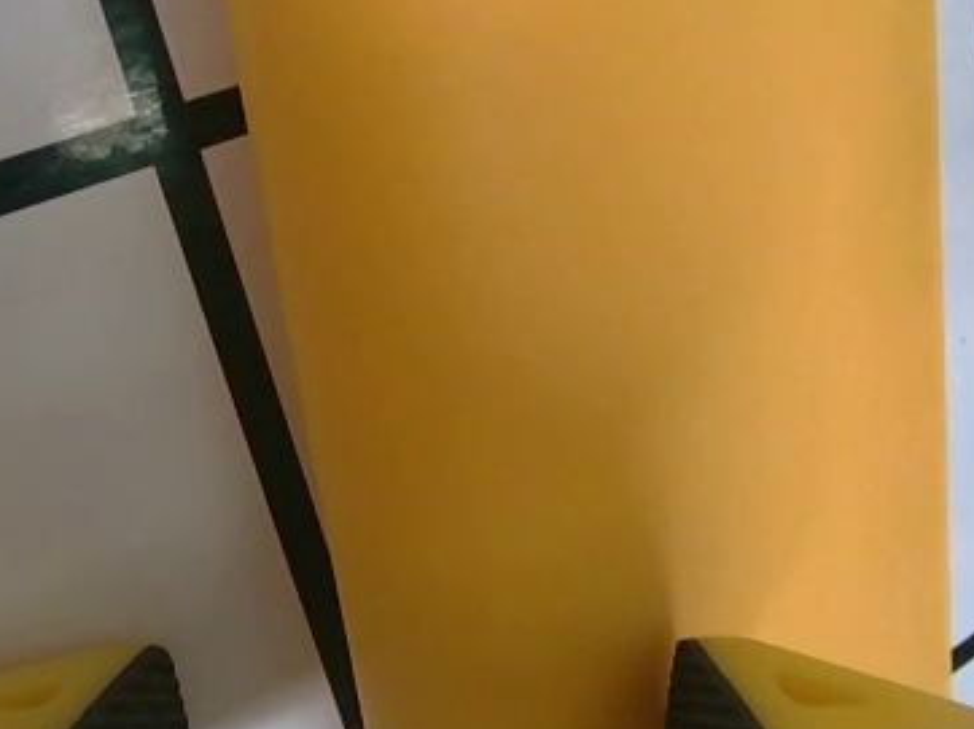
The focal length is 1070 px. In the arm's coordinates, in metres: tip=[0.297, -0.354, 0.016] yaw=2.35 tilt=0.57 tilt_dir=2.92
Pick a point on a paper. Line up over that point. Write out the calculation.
Paper: at (595, 181)
Where the gripper would land: (417, 684)
Error right in the picture ≈ 0.017 m
Error up in the picture ≈ 0.043 m
Picture right, in the arm's axes = (cos(yaw), sin(yaw)) = (cos(2.35), sin(2.35)) = (-0.703, 0.711)
Picture up, in the arm's axes = (-sin(yaw), cos(yaw)) = (-0.711, -0.703)
Move = error right * picture right + error up * picture up = 0.017 * (-0.703, 0.711) + 0.043 * (-0.711, -0.703) = (-0.043, -0.018) m
New position = tip + move = (0.297, -0.354) + (-0.043, -0.018) = (0.254, -0.372) m
Length of the move = sqrt((-0.043)^2 + (-0.018)^2) = 0.047 m
Lined up already (within 0.02 m)? 0.047 >= 0.02, so no
